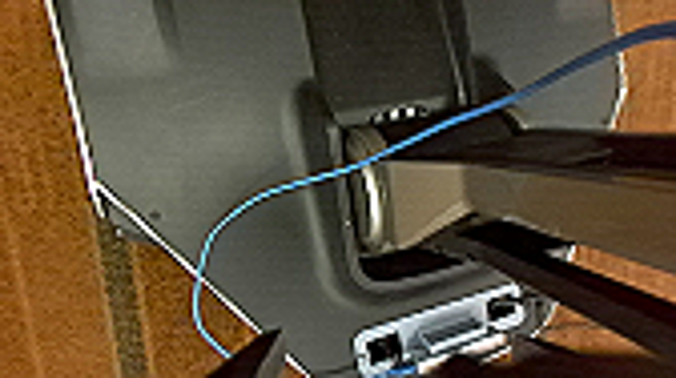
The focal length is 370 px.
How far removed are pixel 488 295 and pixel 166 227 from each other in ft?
1.196

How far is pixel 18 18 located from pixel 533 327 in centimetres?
83.7

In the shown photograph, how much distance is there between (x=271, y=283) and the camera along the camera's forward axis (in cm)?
36.7

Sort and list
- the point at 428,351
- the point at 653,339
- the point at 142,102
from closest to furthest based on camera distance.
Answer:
the point at 653,339, the point at 142,102, the point at 428,351

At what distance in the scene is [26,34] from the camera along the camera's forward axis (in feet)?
1.766

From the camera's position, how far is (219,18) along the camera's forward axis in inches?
13.90

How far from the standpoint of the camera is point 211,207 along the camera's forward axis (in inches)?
13.94

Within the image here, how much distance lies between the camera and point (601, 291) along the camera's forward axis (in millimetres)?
168

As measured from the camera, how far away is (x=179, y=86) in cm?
34.7

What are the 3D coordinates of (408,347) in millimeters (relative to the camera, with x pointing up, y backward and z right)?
(-178, -406, 79)

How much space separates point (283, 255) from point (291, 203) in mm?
54

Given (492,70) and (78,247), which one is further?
(78,247)

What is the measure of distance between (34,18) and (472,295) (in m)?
0.724

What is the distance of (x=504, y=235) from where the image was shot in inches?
9.45

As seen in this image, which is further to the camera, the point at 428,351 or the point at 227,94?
the point at 428,351

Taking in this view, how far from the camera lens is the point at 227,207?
0.357 metres

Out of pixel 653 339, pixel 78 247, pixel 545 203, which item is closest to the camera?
pixel 653 339

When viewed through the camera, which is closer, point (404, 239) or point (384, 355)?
point (404, 239)

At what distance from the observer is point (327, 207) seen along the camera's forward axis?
0.360 m

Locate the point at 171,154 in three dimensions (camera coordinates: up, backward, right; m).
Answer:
(0.033, -0.347, -0.158)

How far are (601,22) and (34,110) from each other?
82.0 cm

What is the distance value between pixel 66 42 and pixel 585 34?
582 mm

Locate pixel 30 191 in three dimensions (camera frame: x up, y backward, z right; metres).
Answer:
(-0.003, -0.576, -0.486)
